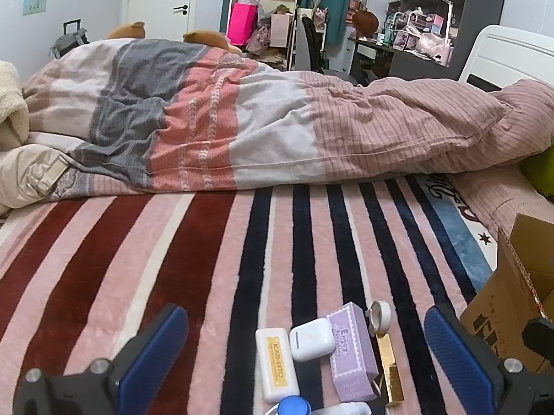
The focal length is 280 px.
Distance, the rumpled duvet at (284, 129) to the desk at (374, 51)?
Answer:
~1418 mm
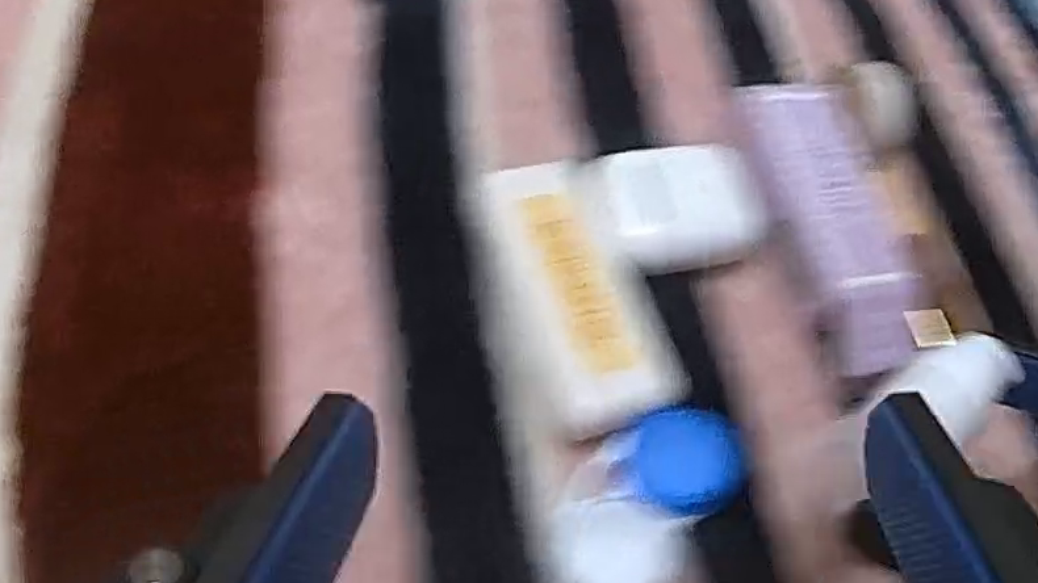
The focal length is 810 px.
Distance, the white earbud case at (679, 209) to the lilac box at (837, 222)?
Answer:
~50 mm
